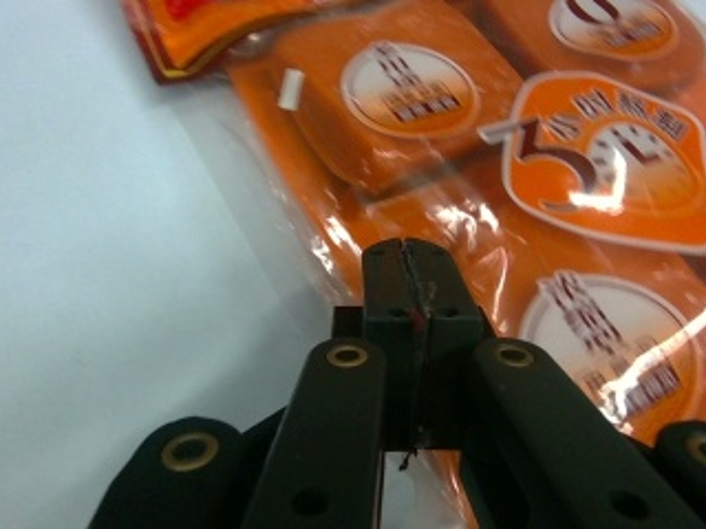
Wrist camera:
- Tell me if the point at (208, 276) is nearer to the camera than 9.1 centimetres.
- no
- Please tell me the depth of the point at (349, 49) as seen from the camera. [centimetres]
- 14 centimetres.
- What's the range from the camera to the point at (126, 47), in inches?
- About 6 inches from the camera.
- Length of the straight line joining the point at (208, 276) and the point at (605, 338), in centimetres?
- It comes to 9 centimetres.
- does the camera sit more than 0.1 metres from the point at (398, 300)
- no
